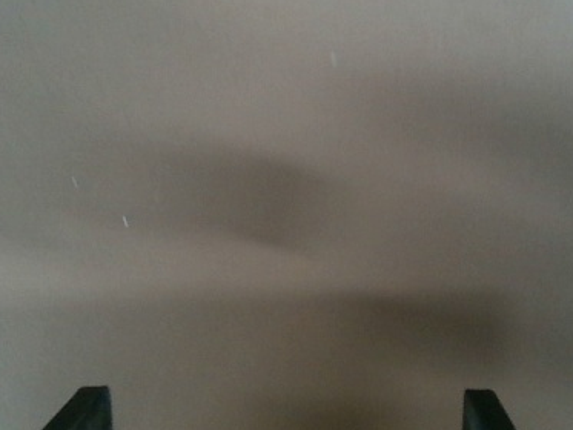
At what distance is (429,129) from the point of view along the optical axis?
0.234m

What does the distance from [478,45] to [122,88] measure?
0.448 ft

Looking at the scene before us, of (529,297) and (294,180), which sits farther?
(529,297)

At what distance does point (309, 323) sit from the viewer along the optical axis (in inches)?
10.76

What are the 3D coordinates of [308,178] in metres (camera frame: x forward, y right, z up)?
(0.244, 0.009, 0.015)

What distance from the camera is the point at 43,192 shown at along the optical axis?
0.819ft

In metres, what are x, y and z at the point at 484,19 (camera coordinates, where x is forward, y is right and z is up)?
(0.215, 0.074, 0.073)

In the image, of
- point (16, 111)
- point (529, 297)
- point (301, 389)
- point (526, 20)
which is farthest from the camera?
point (301, 389)

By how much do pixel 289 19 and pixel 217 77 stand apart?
1.39 inches

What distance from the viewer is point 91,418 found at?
0.464ft

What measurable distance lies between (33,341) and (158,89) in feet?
0.444

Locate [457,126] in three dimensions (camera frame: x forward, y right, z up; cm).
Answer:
(23.3, 6.8, 3.5)

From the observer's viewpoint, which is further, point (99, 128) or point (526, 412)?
point (526, 412)

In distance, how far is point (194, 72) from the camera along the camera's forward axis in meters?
0.227

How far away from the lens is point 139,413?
0.977ft

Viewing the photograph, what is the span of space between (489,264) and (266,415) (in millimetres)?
131

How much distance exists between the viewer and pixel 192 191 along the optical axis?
247mm

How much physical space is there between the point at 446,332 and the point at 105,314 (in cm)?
15.6

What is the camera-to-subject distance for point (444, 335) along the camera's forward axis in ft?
0.901

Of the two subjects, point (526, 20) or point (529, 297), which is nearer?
point (526, 20)

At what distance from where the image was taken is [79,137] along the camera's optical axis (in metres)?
0.239

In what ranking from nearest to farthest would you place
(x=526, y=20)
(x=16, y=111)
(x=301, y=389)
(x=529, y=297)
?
(x=526, y=20), (x=16, y=111), (x=529, y=297), (x=301, y=389)

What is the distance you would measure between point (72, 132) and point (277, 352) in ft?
0.433
